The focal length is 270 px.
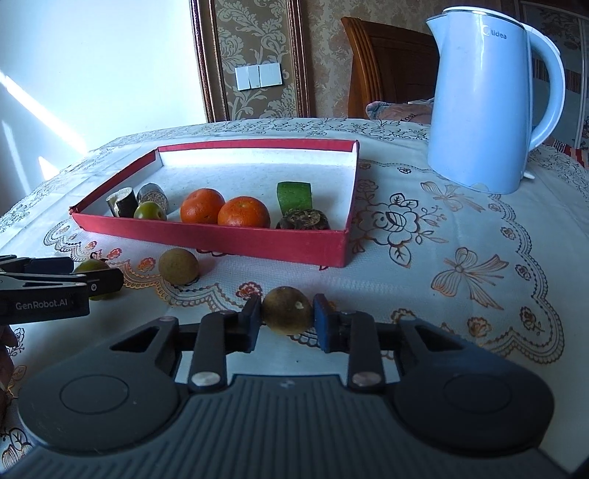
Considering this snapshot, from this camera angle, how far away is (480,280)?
16.6cm

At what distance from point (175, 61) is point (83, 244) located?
82.2 cm

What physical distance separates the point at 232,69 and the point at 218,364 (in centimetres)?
101.6

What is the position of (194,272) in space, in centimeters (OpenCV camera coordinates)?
(-6.9, 2.9, 19.6)

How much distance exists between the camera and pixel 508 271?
16.7 cm

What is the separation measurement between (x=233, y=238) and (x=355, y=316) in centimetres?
13.2

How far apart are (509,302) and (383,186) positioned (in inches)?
7.49

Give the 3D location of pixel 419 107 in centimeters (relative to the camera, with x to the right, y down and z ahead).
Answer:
(57.2, -54.0, 99.0)

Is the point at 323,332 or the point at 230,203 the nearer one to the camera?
the point at 323,332

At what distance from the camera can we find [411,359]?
2.57 inches

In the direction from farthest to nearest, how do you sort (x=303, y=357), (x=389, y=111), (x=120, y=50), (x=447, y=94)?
(x=389, y=111), (x=120, y=50), (x=447, y=94), (x=303, y=357)

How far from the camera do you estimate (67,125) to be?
722 millimetres

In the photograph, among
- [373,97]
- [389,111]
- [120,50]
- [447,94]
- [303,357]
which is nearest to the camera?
[303,357]

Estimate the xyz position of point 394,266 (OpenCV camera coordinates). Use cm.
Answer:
(8.1, 2.5, 19.4)

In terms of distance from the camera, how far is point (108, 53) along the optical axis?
666 millimetres

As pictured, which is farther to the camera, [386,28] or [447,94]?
[386,28]

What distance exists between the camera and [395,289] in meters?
0.18

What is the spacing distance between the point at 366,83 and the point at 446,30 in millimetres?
884

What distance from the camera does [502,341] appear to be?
122 mm

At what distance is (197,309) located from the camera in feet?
0.59

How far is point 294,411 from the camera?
47mm

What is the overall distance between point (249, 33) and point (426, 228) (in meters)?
0.95

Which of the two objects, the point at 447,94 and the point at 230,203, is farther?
the point at 447,94
